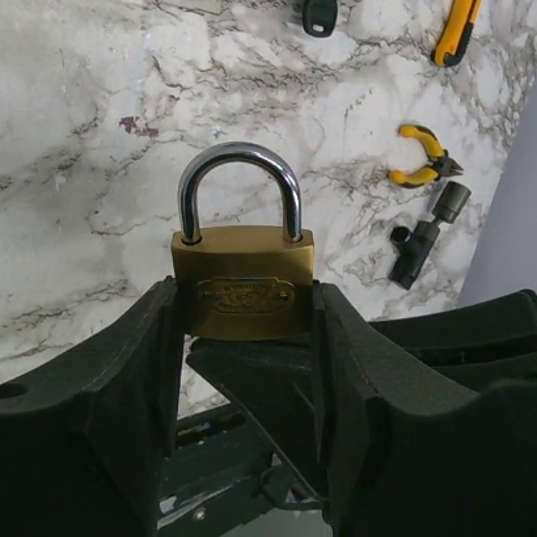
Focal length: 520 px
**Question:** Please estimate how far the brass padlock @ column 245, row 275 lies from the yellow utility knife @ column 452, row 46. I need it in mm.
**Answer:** 413

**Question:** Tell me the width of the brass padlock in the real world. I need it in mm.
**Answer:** 36

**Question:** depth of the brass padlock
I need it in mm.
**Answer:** 132

